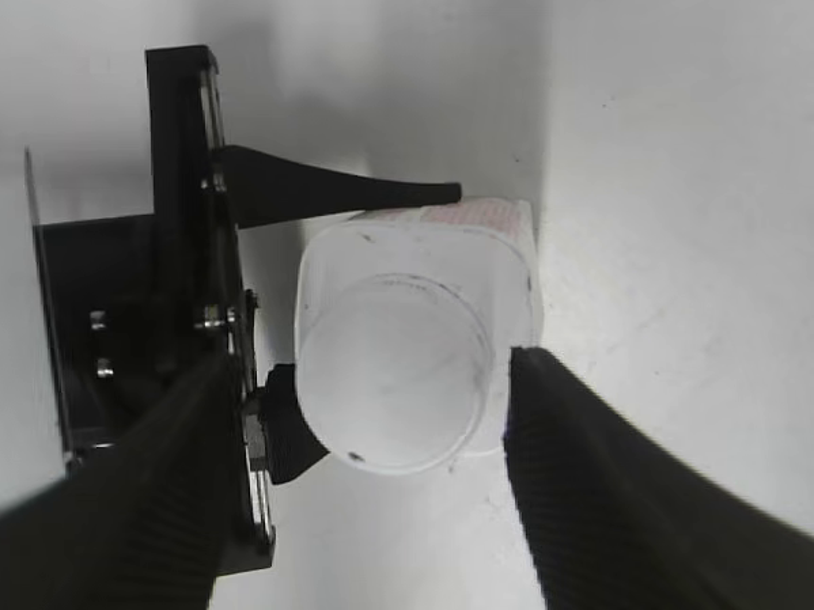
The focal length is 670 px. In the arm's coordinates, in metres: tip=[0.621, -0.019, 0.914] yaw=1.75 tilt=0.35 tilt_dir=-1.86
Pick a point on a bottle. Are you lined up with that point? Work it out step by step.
Bottle: at (413, 271)
Going straight down, the gripper lands at: (379, 393)
Offset right in the picture ≈ 0.001 m
Offset up in the picture ≈ 0.017 m
Picture right, in the arm's axes = (cos(yaw), sin(yaw)) = (cos(1.75), sin(1.75)) = (-0.178, 0.984)
Picture up, in the arm's axes = (-sin(yaw), cos(yaw)) = (-0.984, -0.178)
Move = offset right × picture right + offset up × picture up = 0.001 × (-0.178, 0.984) + 0.017 × (-0.984, -0.178) = (-0.017, -0.002) m
New position = tip + move = (0.621, -0.019) + (-0.017, -0.002) = (0.604, -0.021) m
Length of the move = √((-0.017)² + (-0.002)²) = 0.017 m
Lined up (within 0.02 m)? 0.017 < 0.02, so yes
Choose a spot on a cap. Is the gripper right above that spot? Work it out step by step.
Cap: at (396, 372)
Going straight down, the gripper lands at: (379, 393)
Offset right in the picture ≈ 0.003 m
Offset up in the picture ≈ 0.005 m
Picture right, in the arm's axes = (cos(yaw), sin(yaw)) = (cos(1.75), sin(1.75)) = (-0.178, 0.984)
Picture up, in the arm's axes = (-sin(yaw), cos(yaw)) = (-0.984, -0.178)
Move = offset right × picture right + offset up × picture up = 0.003 × (-0.178, 0.984) + 0.005 × (-0.984, -0.178) = (-0.005, 0.002) m
New position = tip + move = (0.621, -0.019) + (-0.005, 0.002) = (0.616, -0.017) m
Length of the move = √((-0.005)² + 0.002²) = 0.005 m
Lined up (within 0.02 m)? 0.005 < 0.02, so yes
